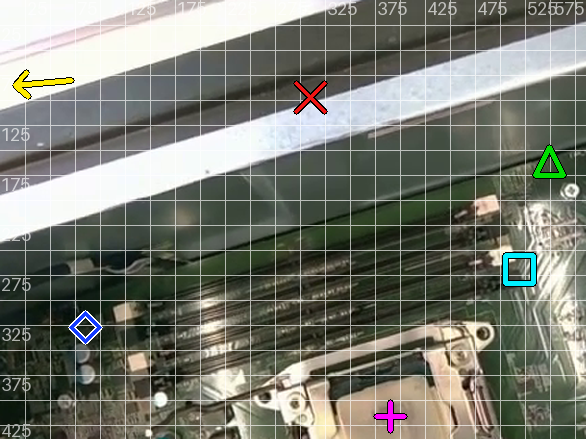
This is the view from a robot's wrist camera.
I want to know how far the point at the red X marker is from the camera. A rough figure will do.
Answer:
3 inches.
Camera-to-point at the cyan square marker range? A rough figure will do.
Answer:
9 inches.
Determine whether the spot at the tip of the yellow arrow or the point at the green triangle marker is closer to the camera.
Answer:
The point at the green triangle marker.
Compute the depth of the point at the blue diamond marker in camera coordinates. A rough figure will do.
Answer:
9 inches.
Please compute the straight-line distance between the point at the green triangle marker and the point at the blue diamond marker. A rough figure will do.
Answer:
8 inches.
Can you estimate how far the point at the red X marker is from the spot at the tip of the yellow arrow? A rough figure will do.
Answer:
9 inches.
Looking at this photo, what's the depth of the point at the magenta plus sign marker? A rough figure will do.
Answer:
8 inches.
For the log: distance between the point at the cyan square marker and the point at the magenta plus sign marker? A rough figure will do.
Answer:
3 inches.
